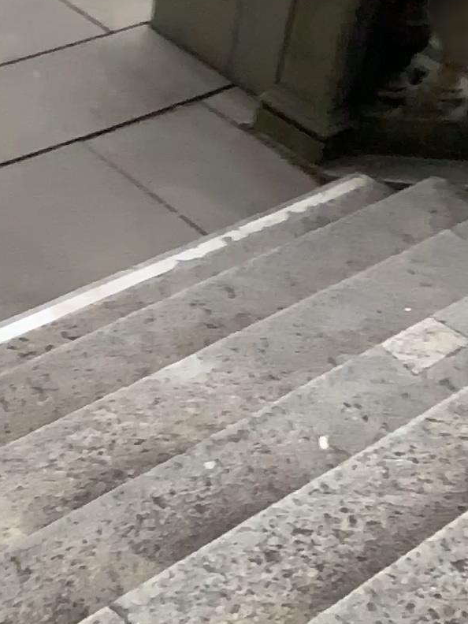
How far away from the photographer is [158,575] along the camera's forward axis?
2.44 metres

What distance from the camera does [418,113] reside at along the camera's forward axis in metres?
4.88

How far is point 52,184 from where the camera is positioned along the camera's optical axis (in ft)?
15.2

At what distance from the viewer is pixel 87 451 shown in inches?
118

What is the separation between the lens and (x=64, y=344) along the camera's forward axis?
3637 millimetres

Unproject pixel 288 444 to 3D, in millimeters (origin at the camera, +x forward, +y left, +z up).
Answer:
(2965, -129, -315)

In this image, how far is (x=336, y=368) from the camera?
11.0ft

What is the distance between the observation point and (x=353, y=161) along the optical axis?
193 inches

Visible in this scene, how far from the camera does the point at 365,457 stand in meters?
2.76

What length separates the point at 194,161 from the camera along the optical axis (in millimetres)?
4940
